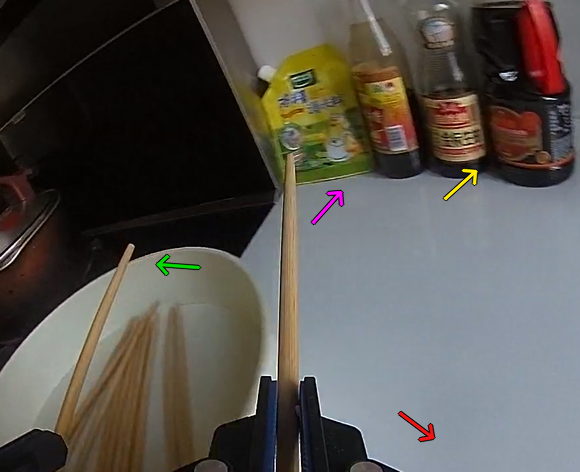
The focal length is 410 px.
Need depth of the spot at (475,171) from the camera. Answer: The range from the camera to the spot at (475,171) is 17.0 in.
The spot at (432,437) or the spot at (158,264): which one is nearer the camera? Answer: In this photo, of the spot at (432,437) and the spot at (158,264), the one closer to the camera is the spot at (432,437).
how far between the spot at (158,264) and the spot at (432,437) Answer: The spot at (158,264) and the spot at (432,437) sit about 10.7 in from each other.
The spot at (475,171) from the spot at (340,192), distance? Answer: The 3D distance between the spot at (475,171) and the spot at (340,192) comes to 6.7 in.
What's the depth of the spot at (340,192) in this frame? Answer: Measured from the camera, the spot at (340,192) is 20.0 in away.
